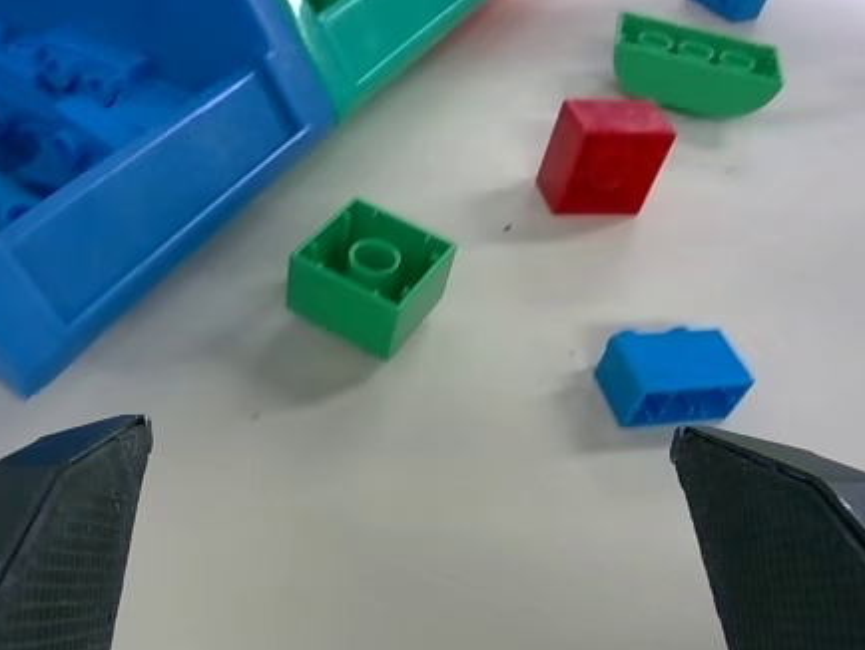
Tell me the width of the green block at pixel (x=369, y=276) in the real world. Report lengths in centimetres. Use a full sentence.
Side to side, the width of the green block at pixel (x=369, y=276) is about 3.6 cm.
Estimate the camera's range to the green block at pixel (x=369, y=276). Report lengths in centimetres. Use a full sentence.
The camera is separated from the green block at pixel (x=369, y=276) by 19.8 cm.
